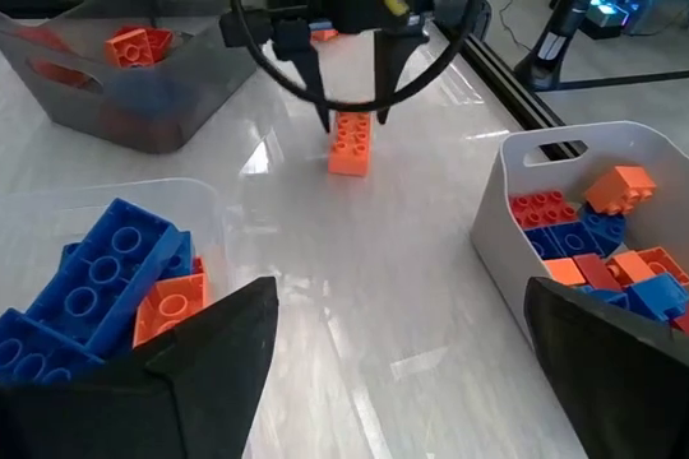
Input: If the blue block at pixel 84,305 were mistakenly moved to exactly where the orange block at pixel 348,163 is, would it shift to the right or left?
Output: Right
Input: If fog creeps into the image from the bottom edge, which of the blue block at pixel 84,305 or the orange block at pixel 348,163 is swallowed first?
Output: The blue block
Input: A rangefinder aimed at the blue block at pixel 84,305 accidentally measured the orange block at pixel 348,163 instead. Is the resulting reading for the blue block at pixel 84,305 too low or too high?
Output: Too high
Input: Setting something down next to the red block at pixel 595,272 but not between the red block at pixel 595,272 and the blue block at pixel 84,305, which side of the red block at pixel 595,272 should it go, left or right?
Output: Right
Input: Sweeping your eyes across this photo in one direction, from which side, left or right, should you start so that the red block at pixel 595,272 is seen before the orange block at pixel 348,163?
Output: Right
